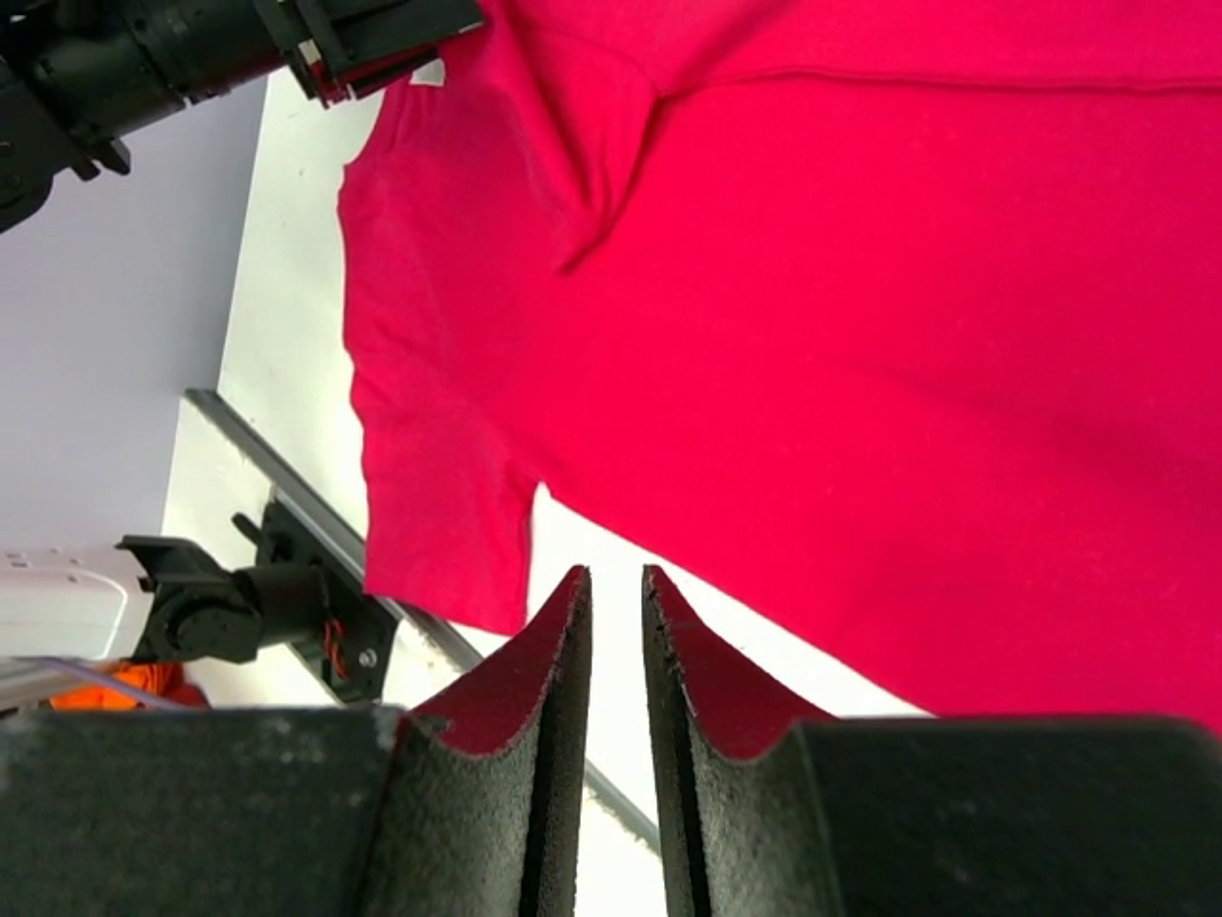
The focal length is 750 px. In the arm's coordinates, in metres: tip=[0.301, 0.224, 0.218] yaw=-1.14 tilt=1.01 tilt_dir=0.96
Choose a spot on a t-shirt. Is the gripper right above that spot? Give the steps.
T-shirt: at (829, 295)
Where the gripper would land: (942, 491)
Gap right in the image ≈ -0.048 m
Gap up in the image ≈ 0.086 m
Image right, in the arm's axes = (cos(yaw), sin(yaw)) = (cos(-1.14), sin(-1.14)) = (0.418, -0.909)
Image up, in the arm's axes = (-sin(yaw), cos(yaw)) = (0.909, 0.418)
Move = gap right × image right + gap up × image up = -0.048 × (0.418, -0.909) + 0.086 × (0.909, 0.418) = (0.058, 0.080) m
Target = tip + move = (0.301, 0.224) + (0.058, 0.080) = (0.359, 0.304) m
Length of the move = √(0.058² + 0.080²) = 0.099 m
Lined up (within 0.02 m)? 0.099 ≥ 0.02, so no
